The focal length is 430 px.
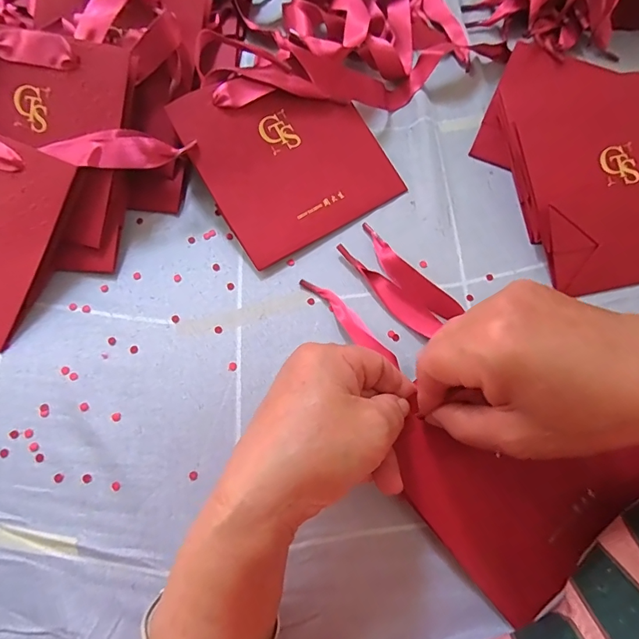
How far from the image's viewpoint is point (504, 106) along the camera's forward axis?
376mm

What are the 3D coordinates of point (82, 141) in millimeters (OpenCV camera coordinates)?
(-167, -126, 303)

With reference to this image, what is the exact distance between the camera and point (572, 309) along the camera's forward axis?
0.631 feet

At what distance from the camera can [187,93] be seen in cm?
33.4

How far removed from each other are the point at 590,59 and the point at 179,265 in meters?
0.430

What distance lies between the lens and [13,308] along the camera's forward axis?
11.82 inches

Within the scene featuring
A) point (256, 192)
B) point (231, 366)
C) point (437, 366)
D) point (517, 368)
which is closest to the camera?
point (517, 368)

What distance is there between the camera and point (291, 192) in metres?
0.333

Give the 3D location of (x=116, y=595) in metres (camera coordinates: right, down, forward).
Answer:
(-0.114, 0.155, 0.240)

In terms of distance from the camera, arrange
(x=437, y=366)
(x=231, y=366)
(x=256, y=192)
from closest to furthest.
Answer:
(x=437, y=366), (x=231, y=366), (x=256, y=192)

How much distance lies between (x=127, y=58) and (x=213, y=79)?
6.0 centimetres

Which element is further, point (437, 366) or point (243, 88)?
point (243, 88)

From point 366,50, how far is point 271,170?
0.147 m

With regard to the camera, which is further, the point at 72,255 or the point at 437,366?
the point at 72,255

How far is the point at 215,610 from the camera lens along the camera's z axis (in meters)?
0.163

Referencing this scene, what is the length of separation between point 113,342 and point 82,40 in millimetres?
213

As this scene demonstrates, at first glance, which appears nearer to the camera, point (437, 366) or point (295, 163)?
point (437, 366)

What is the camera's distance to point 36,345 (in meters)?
0.298

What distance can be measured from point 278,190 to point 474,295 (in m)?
0.167

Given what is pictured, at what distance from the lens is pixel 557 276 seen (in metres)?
0.311

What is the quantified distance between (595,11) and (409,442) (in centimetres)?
43.1

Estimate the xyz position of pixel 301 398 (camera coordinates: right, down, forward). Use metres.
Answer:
(-0.008, 0.035, 0.190)

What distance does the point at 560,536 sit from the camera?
25.0cm
